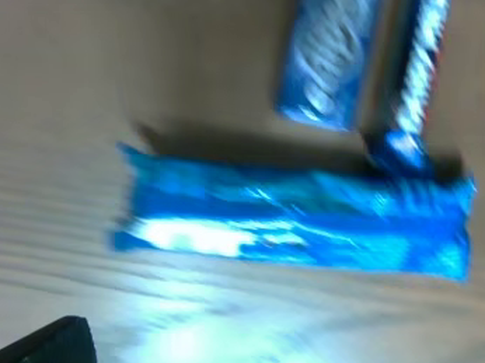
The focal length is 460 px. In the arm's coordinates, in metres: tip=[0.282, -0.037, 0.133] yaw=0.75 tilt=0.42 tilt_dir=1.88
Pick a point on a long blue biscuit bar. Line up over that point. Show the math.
Long blue biscuit bar: at (309, 217)
Going straight down, the gripper lands at: (250, 238)
Offset right in the image ~ 0.027 m
Offset up in the image ~ 0.009 m
Image right, in the arm's axes = (cos(yaw), sin(yaw)) = (cos(0.75), sin(0.75)) = (0.732, 0.682)
Image up, in the arm's axes = (-sin(yaw), cos(yaw)) = (-0.682, 0.732)
Move = offset right * image right + offset up * image up = 0.027 * (0.732, 0.682) + 0.009 * (-0.682, 0.732) = (0.014, 0.025) m
Target = tip + move = (0.282, -0.037) + (0.014, 0.025) = (0.296, -0.012) m
Distance to move = sqrt(0.014**2 + 0.025**2) = 0.029 m
Lined up already (within 0.02 m)? 0.029 >= 0.02, so no
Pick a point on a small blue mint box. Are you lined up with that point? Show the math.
Small blue mint box: at (332, 34)
Going straight down, the gripper lands at: (250, 238)
Offset right in the image ~ 0.042 m
Offset up in the image ~ 0.095 m
Image right, in the arm's axes = (cos(yaw), sin(yaw)) = (cos(0.75), sin(0.75)) = (0.732, 0.682)
Image up, in the arm's axes = (-sin(yaw), cos(yaw)) = (-0.682, 0.732)
Move = offset right * image right + offset up * image up = 0.042 * (0.732, 0.682) + 0.095 * (-0.682, 0.732) = (-0.034, 0.098) m
Target = tip + move = (0.282, -0.037) + (-0.034, 0.098) = (0.248, 0.061) m
Distance to move = sqrt((-0.034)**2 + 0.098**2) = 0.104 m
Lined up (within 0.02 m)? 0.104 >= 0.02, so no
